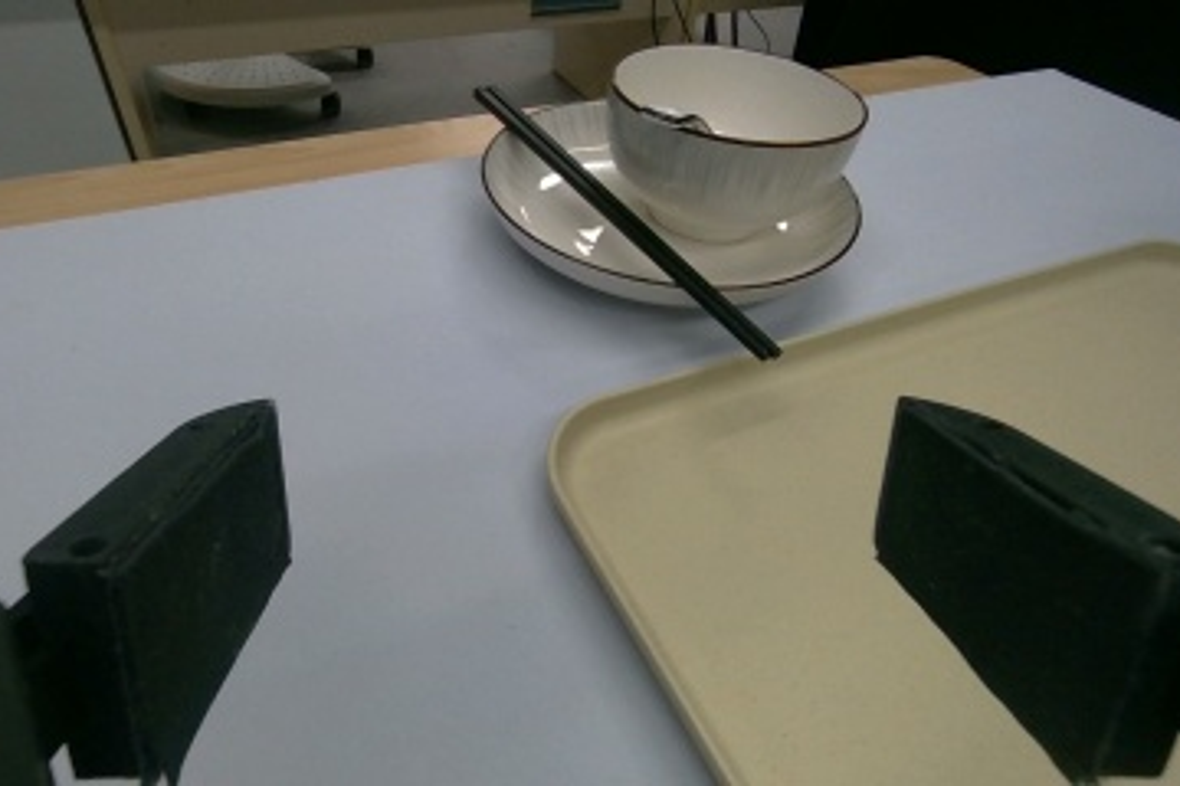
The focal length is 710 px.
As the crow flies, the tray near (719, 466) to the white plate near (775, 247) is 14.1 cm.
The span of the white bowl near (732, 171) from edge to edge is 10.1 cm.
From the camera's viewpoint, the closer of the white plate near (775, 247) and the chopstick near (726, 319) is the chopstick.
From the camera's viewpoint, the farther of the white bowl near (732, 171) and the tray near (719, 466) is the white bowl.
